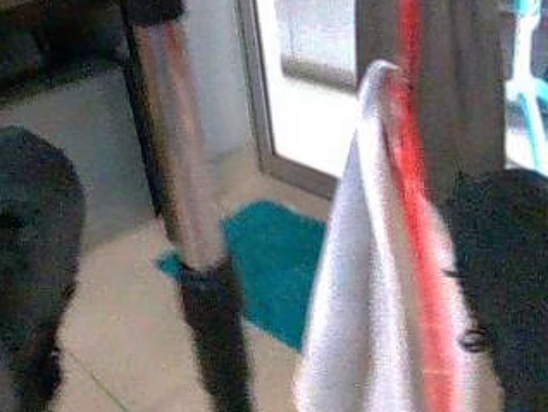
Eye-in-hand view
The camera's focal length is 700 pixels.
Judge whether the point at (452, 109) lies more than 0.51 m away from the camera. Reply YES or NO.
Answer: YES
Where along the depth axis is the point at (392, 159), counting from the camera (metres)? Leave out the unit.
Answer: 0.277
Give the 3D distance separating the point at (452, 109) and the point at (397, 173). In metres, please. Leave out the unit.
Answer: 0.832
Work out how far the point at (374, 107) is from the camera's viewpoint. In metres, please. Leave out the unit.
Answer: 0.282
Find which of the point at (462, 280) and the point at (493, 114) lies farther from the camera.
Answer: point at (493, 114)
what depth is the point at (157, 123) at
In metres, please. Leave out the unit.
Answer: 0.314
Depth estimate for the point at (397, 173), please. In metres, please. Leave out the unit.
Answer: 0.274
